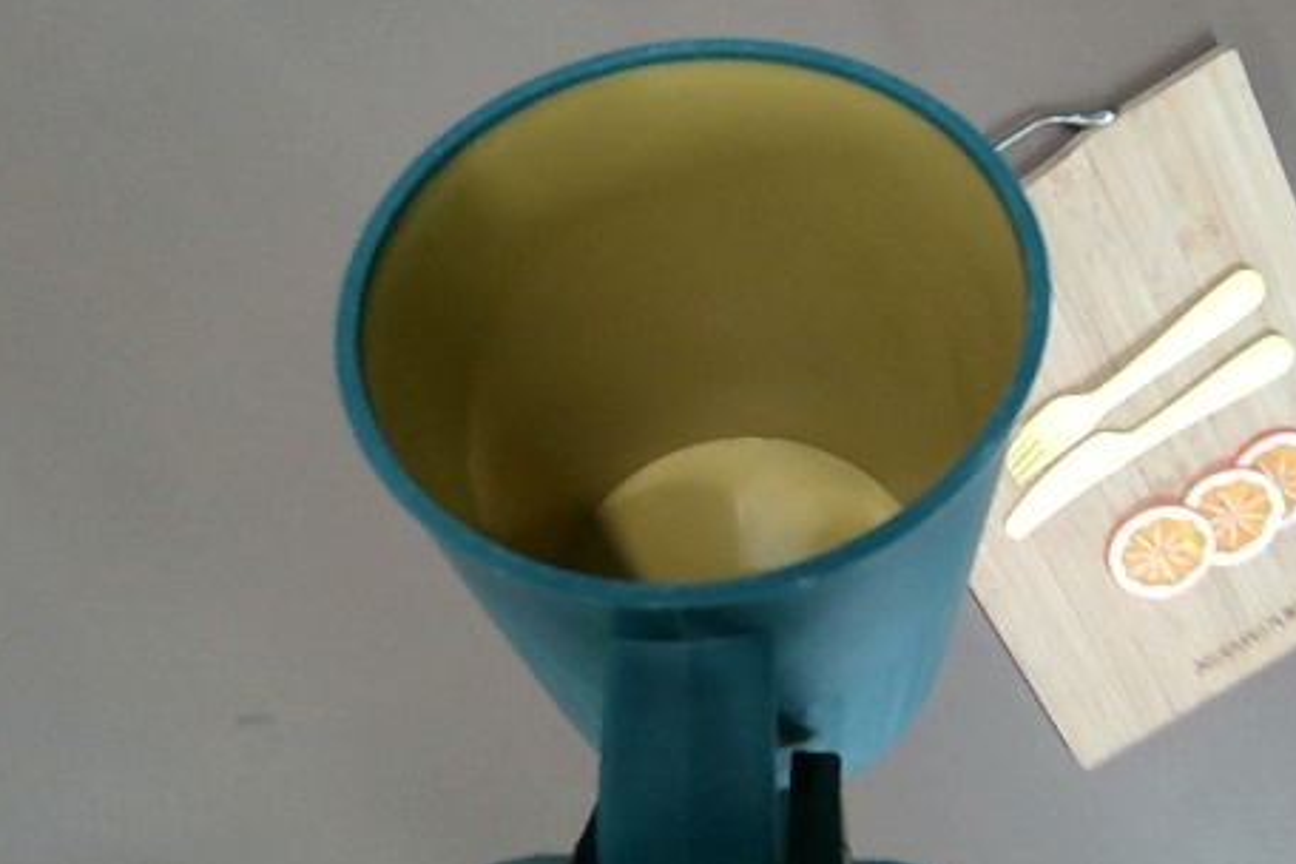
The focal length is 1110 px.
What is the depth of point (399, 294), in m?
0.14
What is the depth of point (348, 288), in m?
0.13
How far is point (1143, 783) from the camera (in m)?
0.68
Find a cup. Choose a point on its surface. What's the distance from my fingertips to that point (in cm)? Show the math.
Where the fingertips would meet: at (724, 858), depth: about 16.4 cm
Cup: at (692, 322), depth: about 18.0 cm
Ahead = object depth - fingertip depth = 18.0 - 16.4 = 1.6 cm
Right of the fingertips: about -0.6 cm
Down from the fingertips: about -8.2 cm
Distance = sqrt(ahead^2 + right^2 + down^2) = sqrt(1.6^2 + (-0.6)^2 + (-8.2)^2) = 8.4 cm
